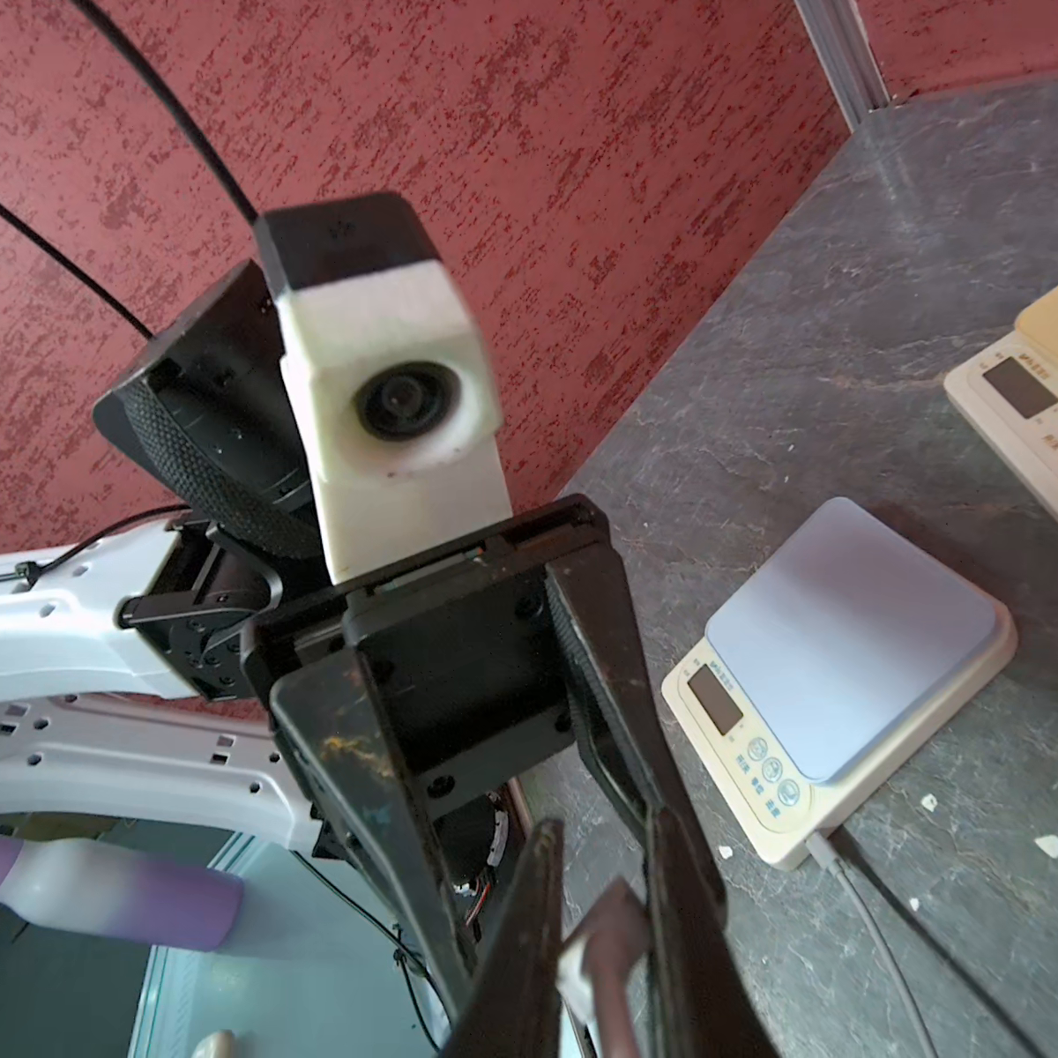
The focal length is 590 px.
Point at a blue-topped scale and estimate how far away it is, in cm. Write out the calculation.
Pixel: (852, 641)
Opposite edges: (727, 803), (928, 555)
Apparent size = sqrt((928 - 727)^2 + (803 - 555)^2) = 319 px
True size ≈ 17.2 cm
Distance = focal length * true size / apparent size = 590 * 17.2 / 319 = 31.8 cm
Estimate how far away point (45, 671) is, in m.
0.24
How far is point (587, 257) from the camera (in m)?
0.64
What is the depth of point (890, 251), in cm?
52.1
